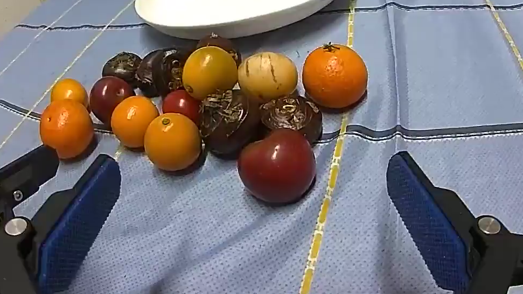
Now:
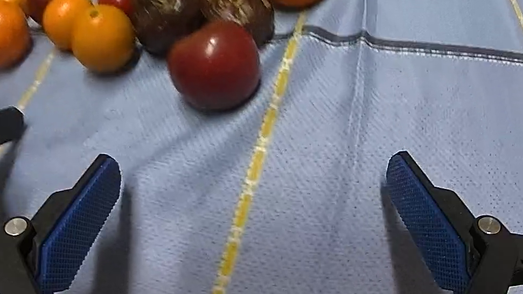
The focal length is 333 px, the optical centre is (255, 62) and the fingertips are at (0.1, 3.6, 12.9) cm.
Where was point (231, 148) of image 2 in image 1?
[295, 233]
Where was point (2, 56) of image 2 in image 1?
[69, 150]
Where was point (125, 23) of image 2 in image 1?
[193, 130]
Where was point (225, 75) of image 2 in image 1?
[287, 174]
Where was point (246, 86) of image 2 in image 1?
[305, 183]
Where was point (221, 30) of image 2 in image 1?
[282, 138]
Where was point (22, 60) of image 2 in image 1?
[88, 154]
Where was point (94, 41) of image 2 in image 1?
[166, 145]
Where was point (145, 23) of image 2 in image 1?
[212, 130]
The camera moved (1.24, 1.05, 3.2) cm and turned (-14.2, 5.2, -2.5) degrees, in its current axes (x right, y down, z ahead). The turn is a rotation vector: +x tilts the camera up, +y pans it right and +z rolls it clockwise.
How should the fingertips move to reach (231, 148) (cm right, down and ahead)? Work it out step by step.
In image 1: (295, 233)
Lens distortion: too large to triangulate
Depth by eye: about 14.1 cm
Right of the camera: about -1.0 cm
Down from the camera: about 3.8 cm
From the fingertips = (right, down, depth) - fingertips = (-1.0, 3.8, 14.1) - (0.1, 3.6, 12.9) = (-1.1, 0.2, 1.2) cm
Would closing now pinch that exact spot? maybe
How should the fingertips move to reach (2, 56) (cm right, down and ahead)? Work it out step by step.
In image 1: (69, 150)
Lens distortion: too large to triangulate
Depth by eye: about 17.9 cm
Right of the camera: about -17.3 cm
Down from the camera: about -0.4 cm
From the fingertips = (right, down, depth) - fingertips = (-17.3, -0.4, 17.9) - (0.1, 3.6, 12.9) = (-17.4, -4.0, 5.0) cm
Would closing now pinch that exact spot? no
